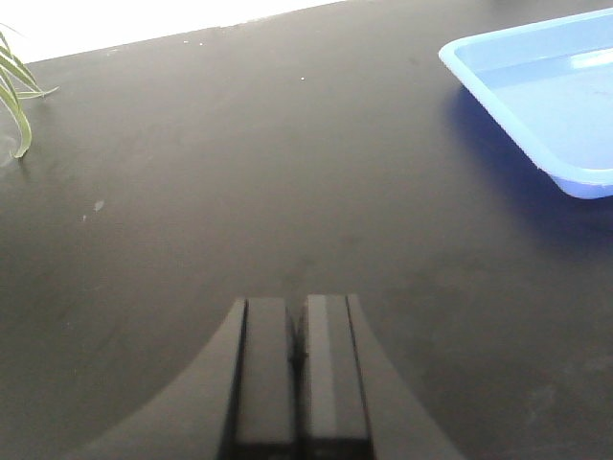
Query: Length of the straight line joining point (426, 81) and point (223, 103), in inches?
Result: ~8.7 in
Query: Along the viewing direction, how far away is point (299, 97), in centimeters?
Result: Roughly 51.0 cm.
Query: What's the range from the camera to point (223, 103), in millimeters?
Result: Somewhere near 533 mm.
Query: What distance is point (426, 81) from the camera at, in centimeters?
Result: I'd say 47.9 cm.
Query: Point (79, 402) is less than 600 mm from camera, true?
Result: yes
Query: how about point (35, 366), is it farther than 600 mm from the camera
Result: no
